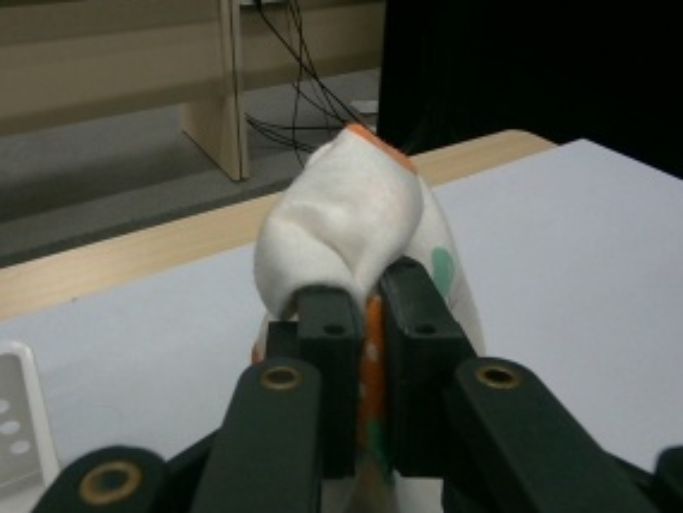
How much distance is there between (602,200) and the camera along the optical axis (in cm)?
53.1

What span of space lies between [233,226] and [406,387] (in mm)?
435

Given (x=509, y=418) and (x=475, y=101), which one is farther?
(x=475, y=101)

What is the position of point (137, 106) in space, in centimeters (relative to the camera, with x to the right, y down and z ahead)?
(-64.5, -47.4, 160.4)

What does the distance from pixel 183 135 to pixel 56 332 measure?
2033 mm

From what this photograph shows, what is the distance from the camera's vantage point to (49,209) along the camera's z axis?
172.2 cm

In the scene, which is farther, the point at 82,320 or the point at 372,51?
the point at 372,51

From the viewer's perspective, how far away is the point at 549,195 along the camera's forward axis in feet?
1.75

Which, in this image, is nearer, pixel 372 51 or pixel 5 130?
pixel 5 130

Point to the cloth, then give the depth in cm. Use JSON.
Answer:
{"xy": [346, 216], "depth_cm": 10.6}

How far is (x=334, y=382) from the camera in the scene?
79mm

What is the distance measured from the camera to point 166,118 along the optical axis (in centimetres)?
238.2

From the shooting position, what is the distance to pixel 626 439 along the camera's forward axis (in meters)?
0.31

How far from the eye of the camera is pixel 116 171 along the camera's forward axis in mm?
1957

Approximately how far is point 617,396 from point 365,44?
175.9 centimetres

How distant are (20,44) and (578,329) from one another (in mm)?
1530

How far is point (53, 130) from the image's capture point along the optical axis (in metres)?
2.22

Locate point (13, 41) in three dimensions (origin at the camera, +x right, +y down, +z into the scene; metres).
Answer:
(-0.870, -0.570, 1.318)
